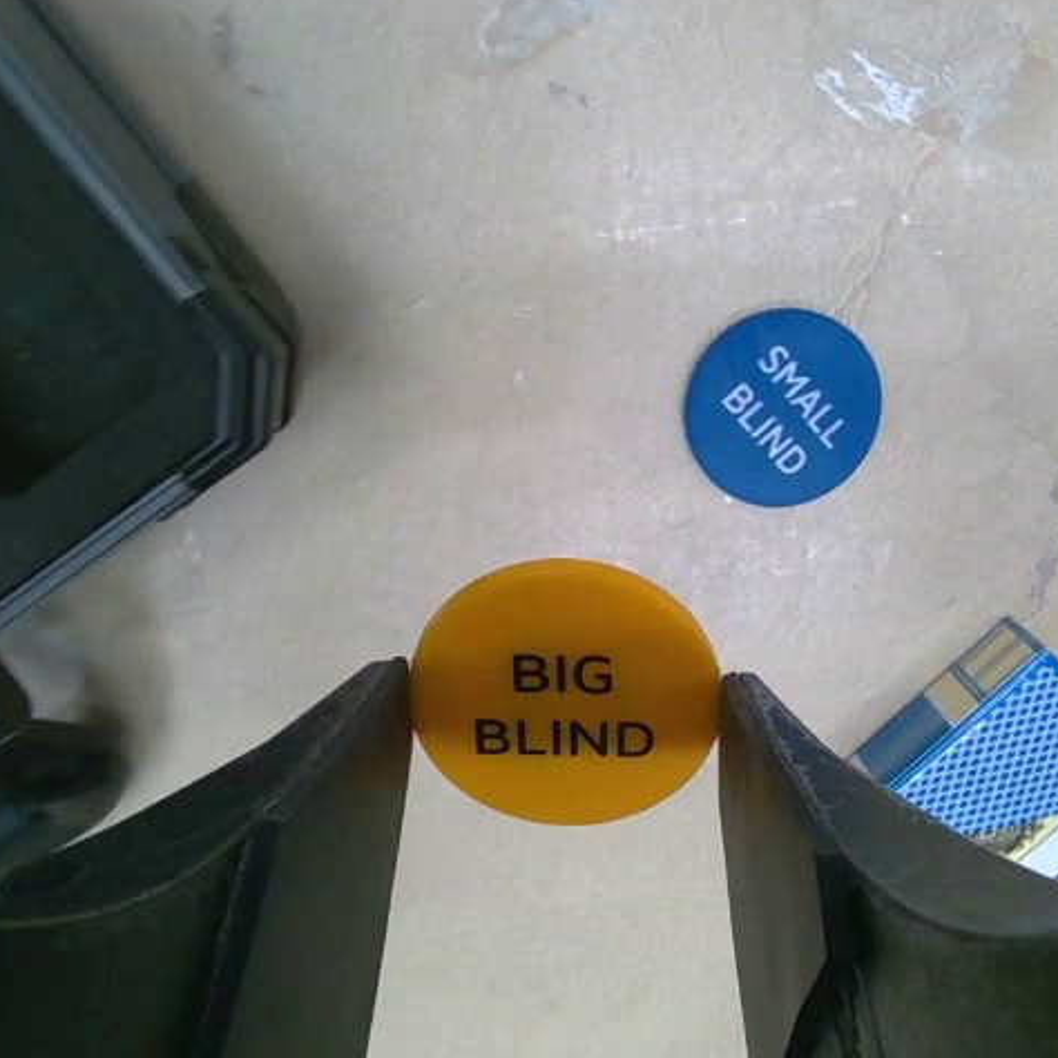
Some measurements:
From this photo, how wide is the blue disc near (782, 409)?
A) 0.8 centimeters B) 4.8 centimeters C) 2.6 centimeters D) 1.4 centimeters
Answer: B) 4.8 centimeters
